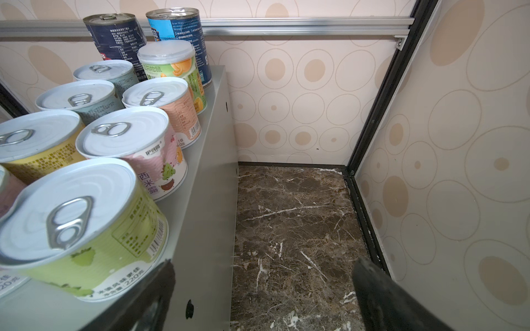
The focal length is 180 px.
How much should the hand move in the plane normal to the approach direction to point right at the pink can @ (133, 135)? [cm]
left 11.4 cm and up 3.6 cm
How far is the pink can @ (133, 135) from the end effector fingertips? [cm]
roughly 15.4 cm
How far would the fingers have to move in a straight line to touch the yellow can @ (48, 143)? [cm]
roughly 20.2 cm
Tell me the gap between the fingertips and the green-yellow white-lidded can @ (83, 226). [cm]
roughly 10.3 cm
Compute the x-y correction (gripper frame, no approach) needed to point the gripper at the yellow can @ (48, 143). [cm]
left 17.9 cm and up 3.4 cm
